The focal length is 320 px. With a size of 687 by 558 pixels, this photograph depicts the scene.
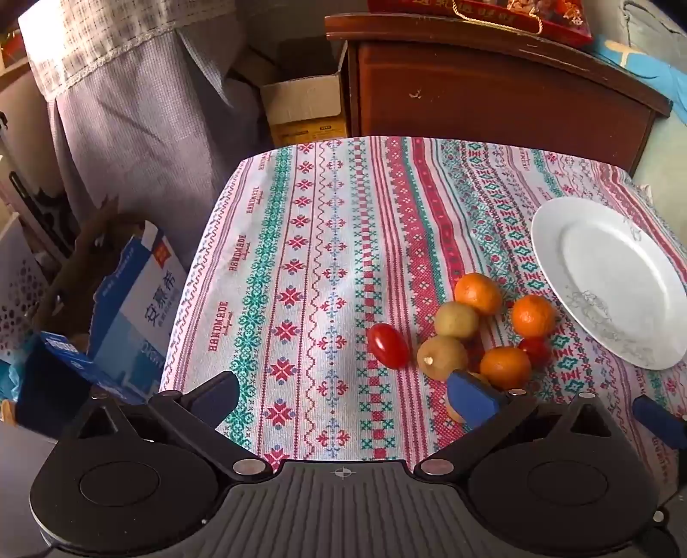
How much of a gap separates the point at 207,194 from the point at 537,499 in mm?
532

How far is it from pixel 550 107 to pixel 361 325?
1.185 feet

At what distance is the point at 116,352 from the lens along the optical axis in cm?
34.6

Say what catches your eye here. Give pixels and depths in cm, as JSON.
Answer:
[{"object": "cherry tomato", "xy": [387, 345], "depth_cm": 18.7}, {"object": "blue carton", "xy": [128, 309], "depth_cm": 37.0}]

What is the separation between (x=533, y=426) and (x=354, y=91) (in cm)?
37.0

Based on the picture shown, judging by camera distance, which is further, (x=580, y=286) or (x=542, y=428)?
(x=580, y=286)

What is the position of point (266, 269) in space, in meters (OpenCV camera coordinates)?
(-0.060, -0.021, 0.243)

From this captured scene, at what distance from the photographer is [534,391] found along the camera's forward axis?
174mm

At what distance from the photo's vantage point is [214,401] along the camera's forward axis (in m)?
0.11

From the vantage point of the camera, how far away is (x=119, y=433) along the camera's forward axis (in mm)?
61

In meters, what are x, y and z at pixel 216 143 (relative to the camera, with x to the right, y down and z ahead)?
(-0.197, -0.236, 0.424)

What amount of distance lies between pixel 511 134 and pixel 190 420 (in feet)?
1.41

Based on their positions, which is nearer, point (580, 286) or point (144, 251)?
point (580, 286)

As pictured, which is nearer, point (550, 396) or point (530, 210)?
point (550, 396)

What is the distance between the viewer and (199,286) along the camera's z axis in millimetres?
237

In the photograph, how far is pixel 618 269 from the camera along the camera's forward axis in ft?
0.74

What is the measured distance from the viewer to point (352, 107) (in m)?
0.34

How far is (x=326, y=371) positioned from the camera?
190mm
